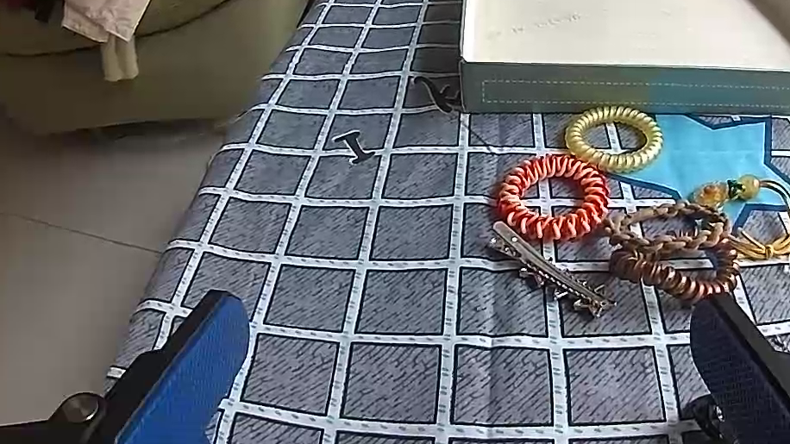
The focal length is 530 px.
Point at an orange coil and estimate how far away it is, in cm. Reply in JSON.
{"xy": [565, 228], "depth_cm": 23.7}
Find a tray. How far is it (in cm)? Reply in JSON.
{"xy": [565, 25], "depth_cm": 40.2}
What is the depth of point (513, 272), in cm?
23.0
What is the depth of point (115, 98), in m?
1.006
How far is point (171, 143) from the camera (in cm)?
118.1
